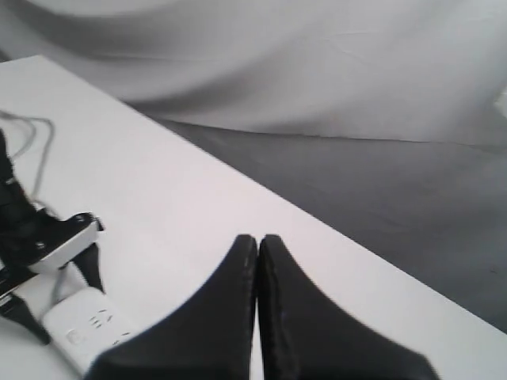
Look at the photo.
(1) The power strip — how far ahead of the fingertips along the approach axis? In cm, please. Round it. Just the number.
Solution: 26
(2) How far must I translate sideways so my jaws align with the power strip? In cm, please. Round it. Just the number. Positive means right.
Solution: -19
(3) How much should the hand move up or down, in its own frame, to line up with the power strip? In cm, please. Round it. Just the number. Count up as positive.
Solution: -24
